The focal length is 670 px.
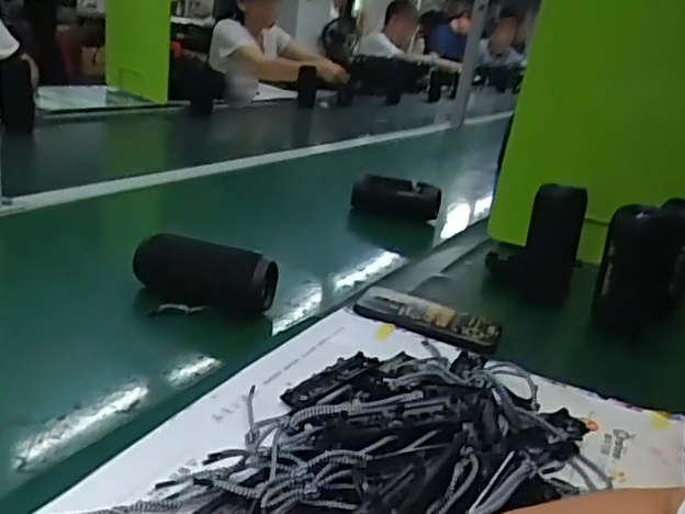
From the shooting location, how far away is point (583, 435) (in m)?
0.575

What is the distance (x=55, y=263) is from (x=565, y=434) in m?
0.697

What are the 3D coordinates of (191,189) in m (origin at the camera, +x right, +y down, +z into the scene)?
(-0.280, -0.125, 1.245)

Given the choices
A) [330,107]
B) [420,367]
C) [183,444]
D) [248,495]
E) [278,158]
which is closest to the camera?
[248,495]

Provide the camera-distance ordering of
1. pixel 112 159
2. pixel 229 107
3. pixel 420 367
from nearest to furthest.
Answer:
1. pixel 420 367
2. pixel 112 159
3. pixel 229 107

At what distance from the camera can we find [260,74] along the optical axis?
7.417ft

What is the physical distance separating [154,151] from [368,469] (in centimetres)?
145.6

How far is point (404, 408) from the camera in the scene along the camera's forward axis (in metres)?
0.494

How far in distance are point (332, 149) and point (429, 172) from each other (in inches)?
17.25

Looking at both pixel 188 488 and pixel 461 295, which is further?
pixel 461 295

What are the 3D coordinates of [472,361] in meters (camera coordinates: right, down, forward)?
(0.127, 0.102, 0.656)

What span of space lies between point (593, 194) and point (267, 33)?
1.741 metres

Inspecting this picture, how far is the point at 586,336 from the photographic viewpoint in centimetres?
97.4

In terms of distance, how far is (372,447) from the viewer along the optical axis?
463 millimetres

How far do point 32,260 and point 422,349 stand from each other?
555 mm

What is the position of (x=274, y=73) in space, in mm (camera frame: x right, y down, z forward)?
(-230, -627, 2294)

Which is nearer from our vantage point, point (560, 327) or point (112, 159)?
point (560, 327)

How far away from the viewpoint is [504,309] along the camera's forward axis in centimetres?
93.6

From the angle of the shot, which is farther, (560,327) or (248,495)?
(560,327)

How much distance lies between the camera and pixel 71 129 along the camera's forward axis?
149.0 cm

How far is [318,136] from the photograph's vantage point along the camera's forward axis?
2240mm

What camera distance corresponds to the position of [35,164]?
1503 millimetres

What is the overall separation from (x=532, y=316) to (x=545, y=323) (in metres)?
0.024
